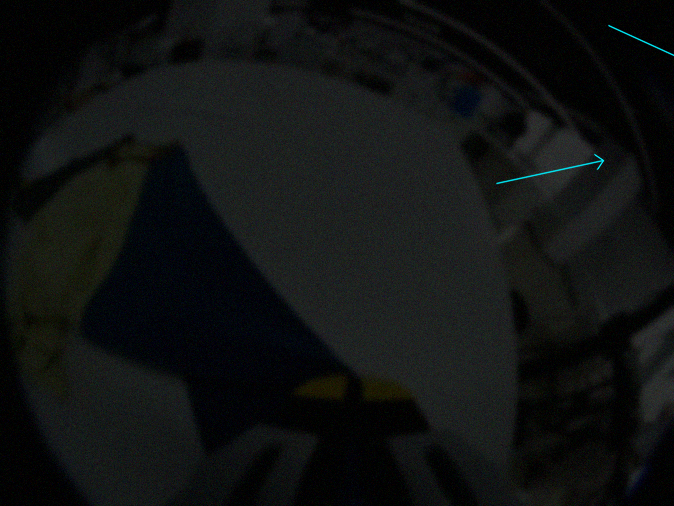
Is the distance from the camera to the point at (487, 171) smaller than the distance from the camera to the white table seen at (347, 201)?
No.
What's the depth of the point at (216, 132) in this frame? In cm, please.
Roughly 20.6 centimetres.
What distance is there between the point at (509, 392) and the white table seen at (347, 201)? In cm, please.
Roughly 25.1 centimetres.
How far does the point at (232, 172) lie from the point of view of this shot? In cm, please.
Roughly 17.8 centimetres.
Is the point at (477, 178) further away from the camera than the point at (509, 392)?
Yes.
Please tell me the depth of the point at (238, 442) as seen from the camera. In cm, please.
Roughly 4.7 centimetres.
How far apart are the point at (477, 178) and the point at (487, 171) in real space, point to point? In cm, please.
Roughly 19.6 centimetres.
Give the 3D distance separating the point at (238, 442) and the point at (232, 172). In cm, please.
Roughly 21.1 centimetres.
